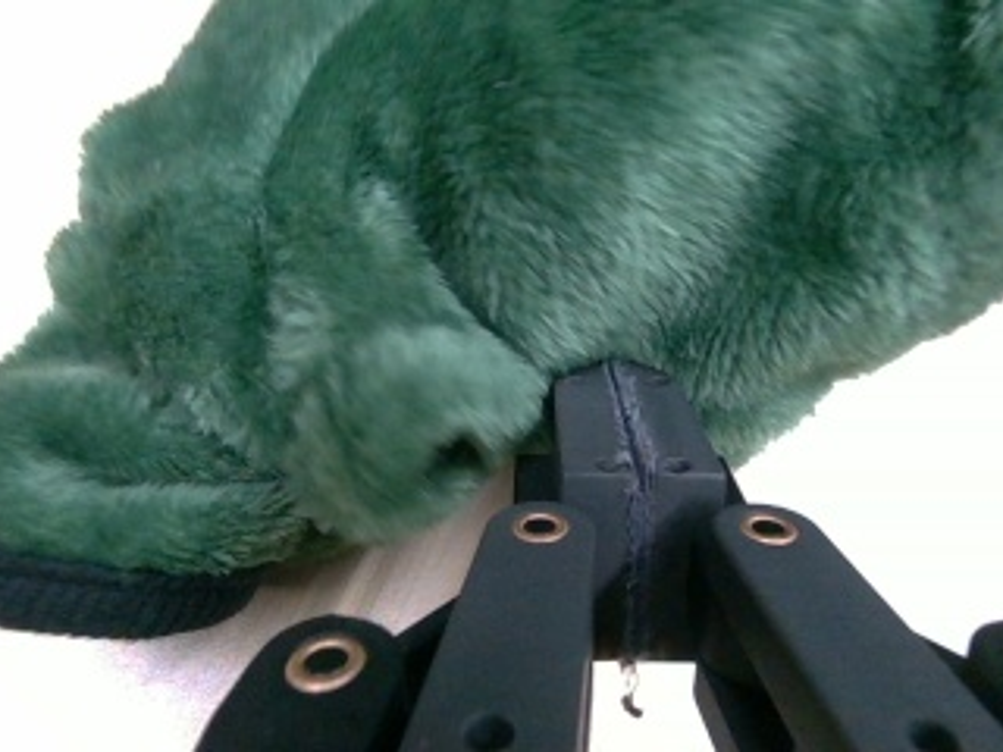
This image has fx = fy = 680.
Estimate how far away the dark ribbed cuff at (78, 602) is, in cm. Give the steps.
Real size ≈ 1.1 cm
Opposite edges: (73, 635), (85, 561)
Size in the image = √((85 - 73)² + (635 - 561)²) = 75 px
Distance from the camera = focal length × real size / size in the image = 680 × 1.1 / 75 = 10.0 cm
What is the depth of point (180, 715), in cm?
10.5
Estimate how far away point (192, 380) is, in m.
0.10
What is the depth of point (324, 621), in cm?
6.1
